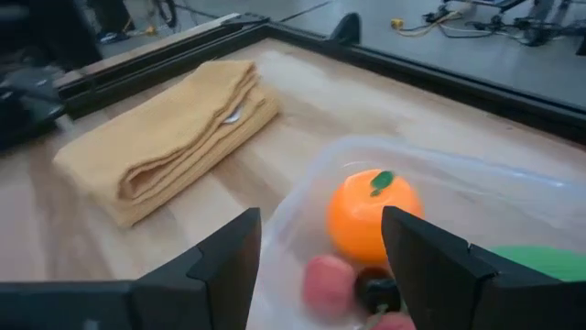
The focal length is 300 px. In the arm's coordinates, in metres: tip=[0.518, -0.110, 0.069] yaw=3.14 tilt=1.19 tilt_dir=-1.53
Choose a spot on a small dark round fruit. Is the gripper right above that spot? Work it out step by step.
Small dark round fruit: pixel (375, 285)
Spot straight below the gripper: (326, 291)
Gap right in the image ≈ 0.024 m
Gap up in the image ≈ 0.001 m
Image right, in the arm's axes = (cos(yaw), sin(yaw)) = (cos(3.14), sin(3.14)) = (-1.000, 0.002)
Image up, in the arm's axes = (-sin(yaw), cos(yaw)) = (-0.002, -1.000)
Move = gap right · image right + gap up · image up = 0.024 · (-1.000, 0.002) + 0.001 · (-0.002, -1.000) = (-0.024, -0.001) m
Target = tip + move = (0.518, -0.110) + (-0.024, -0.001) = (0.494, -0.111) m
Distance to move = √((-0.024)² + (-0.001)²) = 0.024 m
Lined up (within 0.02 m)? 0.024 ≥ 0.02, so no
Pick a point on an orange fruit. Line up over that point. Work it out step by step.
Orange fruit: pixel (373, 189)
Spot straight below the gripper: (326, 291)
Gap right in the image ≈ 0.029 m
Gap up in the image ≈ 0.043 m
Image right, in the arm's axes = (cos(yaw), sin(yaw)) = (cos(3.14), sin(3.14)) = (-1.000, 0.002)
Image up, in the arm's axes = (-sin(yaw), cos(yaw)) = (-0.002, -1.000)
Move = gap right · image right + gap up · image up = 0.029 · (-1.000, 0.002) + 0.043 · (-0.002, -1.000) = (-0.029, -0.043) m
Target = tip + move = (0.518, -0.110) + (-0.029, -0.043) = (0.489, -0.153) m
Distance to move = √((-0.029)² + (-0.043)²) = 0.052 m
Lined up before the move (within 0.02 m)? 0.052 ≥ 0.02, so no
